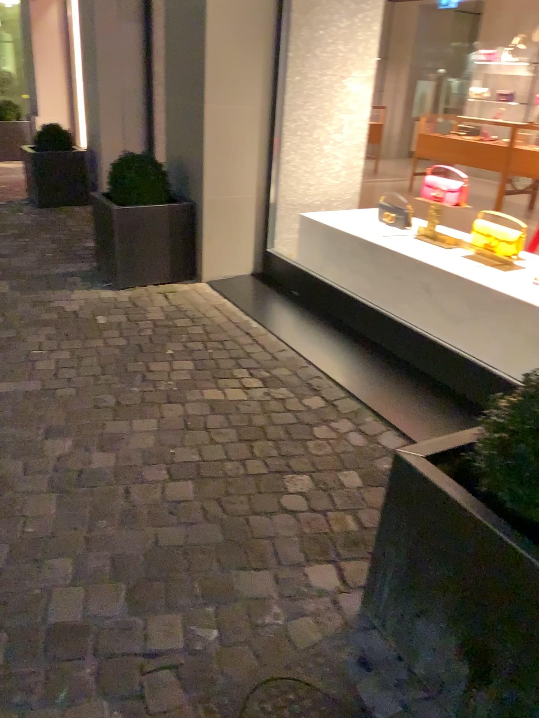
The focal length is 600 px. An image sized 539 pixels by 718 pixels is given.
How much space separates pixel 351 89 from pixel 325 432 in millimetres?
2555

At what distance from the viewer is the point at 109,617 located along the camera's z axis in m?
1.48

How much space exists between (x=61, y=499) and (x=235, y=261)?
2.44m

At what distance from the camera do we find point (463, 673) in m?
1.27

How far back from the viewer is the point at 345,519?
6.33 feet

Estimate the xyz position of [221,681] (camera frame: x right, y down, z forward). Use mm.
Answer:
(-107, 759, 1367)

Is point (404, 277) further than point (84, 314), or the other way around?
point (84, 314)

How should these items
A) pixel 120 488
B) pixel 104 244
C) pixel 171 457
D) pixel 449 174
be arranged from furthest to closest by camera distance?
pixel 104 244, pixel 449 174, pixel 171 457, pixel 120 488

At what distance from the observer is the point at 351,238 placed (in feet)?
11.3

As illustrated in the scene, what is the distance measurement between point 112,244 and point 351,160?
5.74 feet

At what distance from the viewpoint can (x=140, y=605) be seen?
1.52 m

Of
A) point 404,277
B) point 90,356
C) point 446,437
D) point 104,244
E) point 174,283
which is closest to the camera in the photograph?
point 446,437

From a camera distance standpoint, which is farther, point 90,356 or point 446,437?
point 90,356

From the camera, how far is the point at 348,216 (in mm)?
3848

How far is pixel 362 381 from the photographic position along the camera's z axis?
9.02 feet

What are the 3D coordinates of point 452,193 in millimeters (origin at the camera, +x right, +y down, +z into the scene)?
(1013, -871, 3285)

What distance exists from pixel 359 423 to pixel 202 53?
2.33 m

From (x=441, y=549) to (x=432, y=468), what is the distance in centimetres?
18

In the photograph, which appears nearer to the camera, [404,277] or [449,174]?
[404,277]

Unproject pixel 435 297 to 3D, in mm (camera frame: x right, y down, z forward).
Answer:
(829, -268, 2959)

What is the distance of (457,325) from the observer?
2.86 metres

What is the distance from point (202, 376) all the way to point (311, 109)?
2.09m

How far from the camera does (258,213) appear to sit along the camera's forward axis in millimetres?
3977
